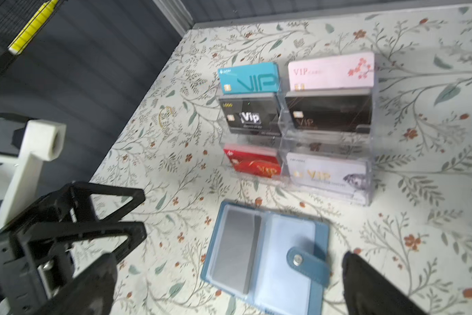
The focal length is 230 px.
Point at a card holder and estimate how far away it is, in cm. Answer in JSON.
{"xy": [266, 254], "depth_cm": 28.0}
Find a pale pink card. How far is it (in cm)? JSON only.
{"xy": [338, 71], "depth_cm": 23.8}
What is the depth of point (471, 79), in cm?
26.4
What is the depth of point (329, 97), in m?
0.24
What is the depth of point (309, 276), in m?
0.24
